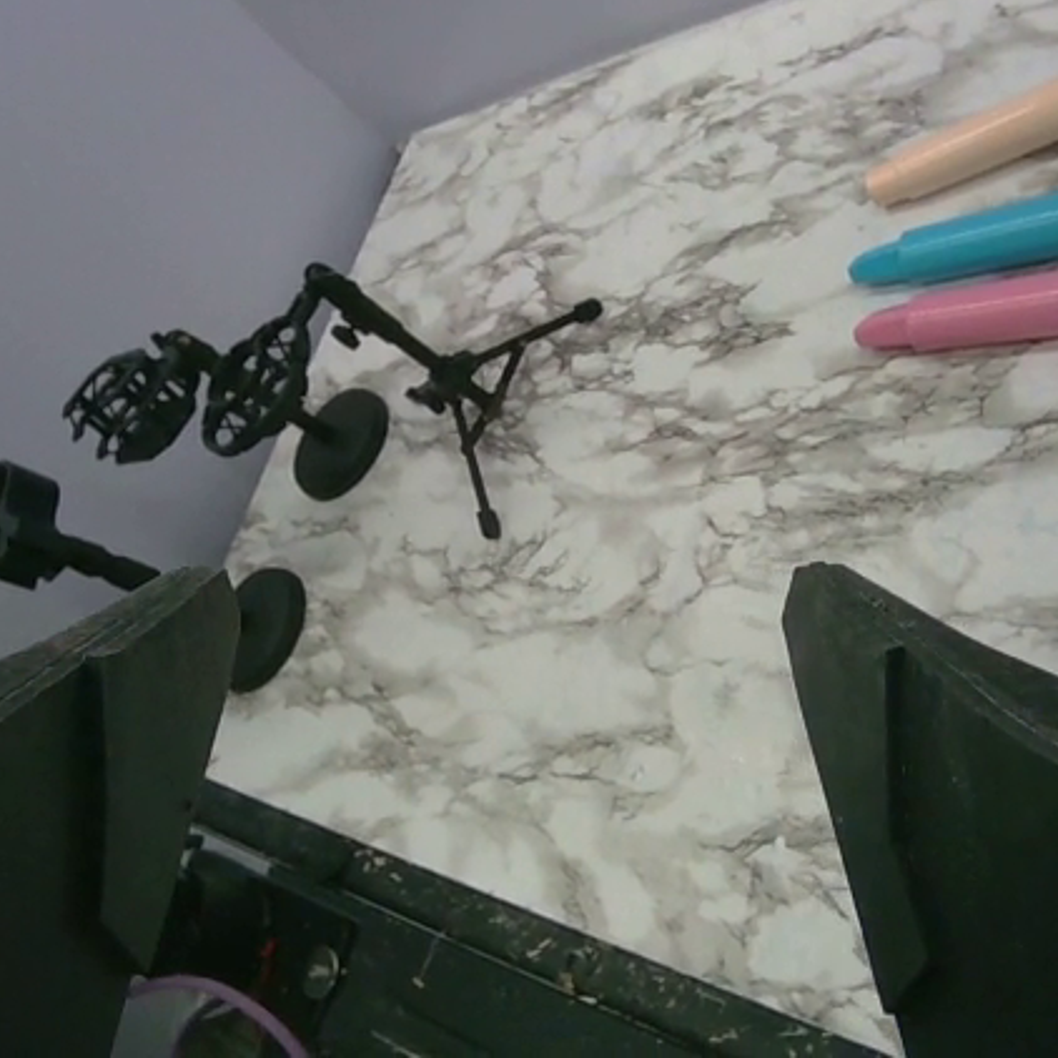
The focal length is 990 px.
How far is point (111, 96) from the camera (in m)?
0.91
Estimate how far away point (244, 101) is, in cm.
101.4
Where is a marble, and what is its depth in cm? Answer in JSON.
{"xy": [550, 713], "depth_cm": 61.2}
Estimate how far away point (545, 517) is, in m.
0.69
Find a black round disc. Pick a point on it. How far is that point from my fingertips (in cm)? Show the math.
Where the fingertips would meet: pixel (507, 592), depth ~ 14.9 cm
Black round disc: pixel (332, 462), depth ~ 86.6 cm
Ahead = object depth - fingertip depth = 86.6 - 14.9 = 71.7 cm
Right of the fingertips ~ -18.4 cm
Down from the fingertips ~ -1.9 cm
Distance = sqrt(ahead**2 + right**2 + down**2) = sqrt(71.7**2 + (-18.4)**2 + (-1.9)**2) = 74.0 cm
